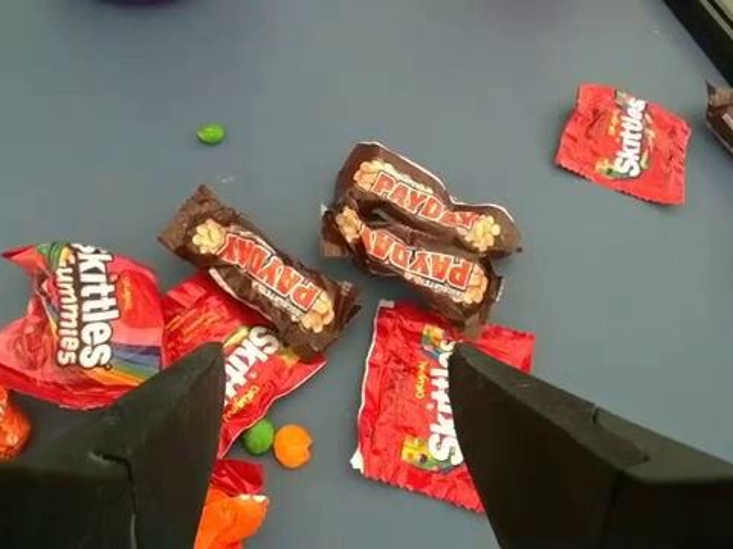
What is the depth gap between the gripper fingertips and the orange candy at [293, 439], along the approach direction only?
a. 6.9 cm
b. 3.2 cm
a

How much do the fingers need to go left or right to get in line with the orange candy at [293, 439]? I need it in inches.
Left by 0.4 in

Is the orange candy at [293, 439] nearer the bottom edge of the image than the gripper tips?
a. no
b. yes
b

